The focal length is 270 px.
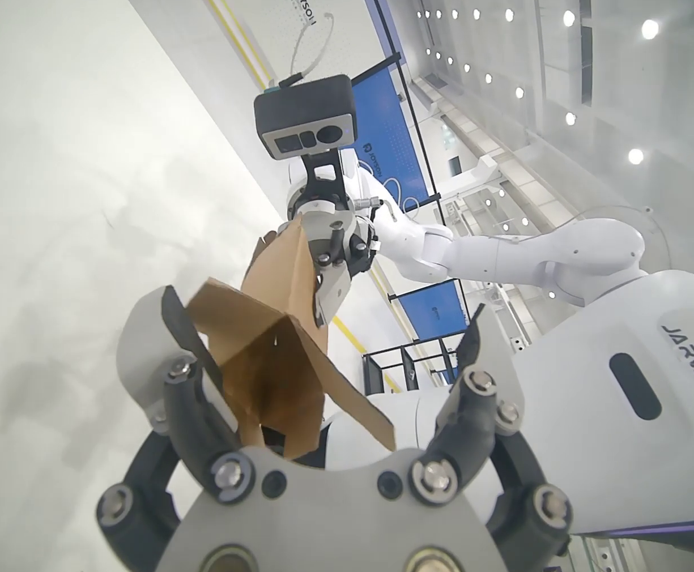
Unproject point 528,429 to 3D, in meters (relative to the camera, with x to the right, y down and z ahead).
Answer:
(0.219, 0.172, 0.317)

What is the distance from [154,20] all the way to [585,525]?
2.41 m

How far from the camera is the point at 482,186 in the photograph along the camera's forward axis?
542.2cm

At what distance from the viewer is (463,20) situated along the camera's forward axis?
4756 mm

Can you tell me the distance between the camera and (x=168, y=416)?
0.212 ft

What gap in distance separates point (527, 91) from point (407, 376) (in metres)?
5.28

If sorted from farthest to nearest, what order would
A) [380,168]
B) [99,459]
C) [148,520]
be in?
[380,168] → [99,459] → [148,520]

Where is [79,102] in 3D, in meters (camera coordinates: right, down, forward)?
(-0.297, -0.206, 0.267)

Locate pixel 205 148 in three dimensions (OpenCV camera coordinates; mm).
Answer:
(-246, -240, 460)

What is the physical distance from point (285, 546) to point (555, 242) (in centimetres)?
54.7

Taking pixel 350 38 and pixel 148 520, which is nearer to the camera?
pixel 148 520

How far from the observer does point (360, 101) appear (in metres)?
2.60

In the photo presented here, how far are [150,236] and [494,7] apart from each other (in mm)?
6551

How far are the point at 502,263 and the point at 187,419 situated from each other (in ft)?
1.77

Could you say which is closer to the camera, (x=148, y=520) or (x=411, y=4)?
(x=148, y=520)

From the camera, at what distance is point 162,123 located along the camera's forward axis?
38.1 centimetres

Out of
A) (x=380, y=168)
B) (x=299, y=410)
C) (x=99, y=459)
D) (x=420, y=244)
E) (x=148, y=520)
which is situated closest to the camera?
(x=148, y=520)

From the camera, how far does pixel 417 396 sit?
471mm

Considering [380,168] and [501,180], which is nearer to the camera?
[380,168]

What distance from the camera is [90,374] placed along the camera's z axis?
0.21 metres

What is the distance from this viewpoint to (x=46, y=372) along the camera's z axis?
185 millimetres

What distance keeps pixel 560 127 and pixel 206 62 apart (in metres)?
5.20

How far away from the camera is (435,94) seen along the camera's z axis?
5.33 m
